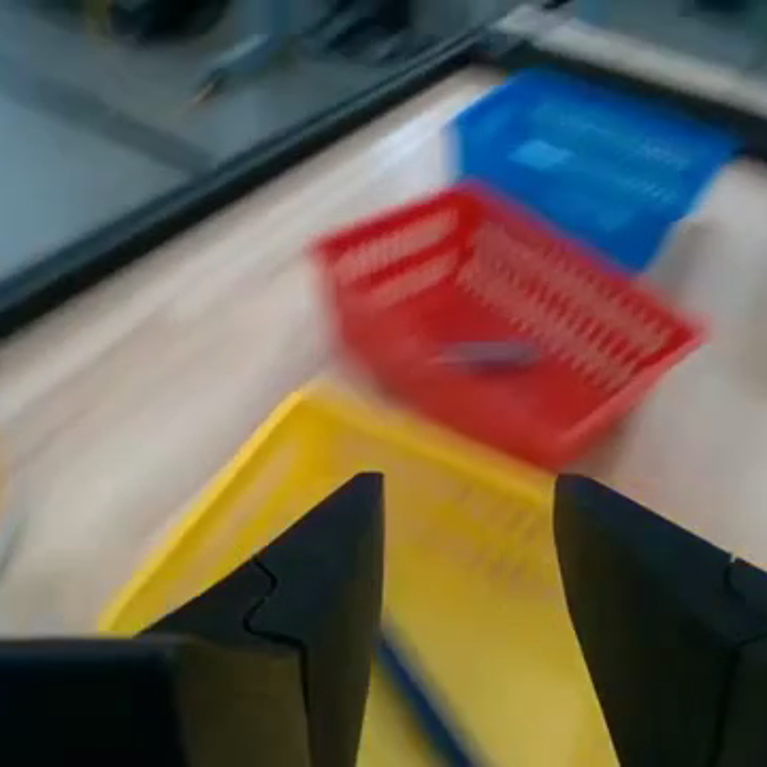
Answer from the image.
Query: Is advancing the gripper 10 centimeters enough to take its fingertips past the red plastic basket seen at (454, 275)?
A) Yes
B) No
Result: B)
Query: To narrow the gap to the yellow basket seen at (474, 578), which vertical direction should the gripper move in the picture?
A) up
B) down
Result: B)
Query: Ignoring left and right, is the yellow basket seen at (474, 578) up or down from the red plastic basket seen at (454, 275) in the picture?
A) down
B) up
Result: A)
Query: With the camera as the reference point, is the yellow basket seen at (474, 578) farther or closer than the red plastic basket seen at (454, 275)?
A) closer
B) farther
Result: A)
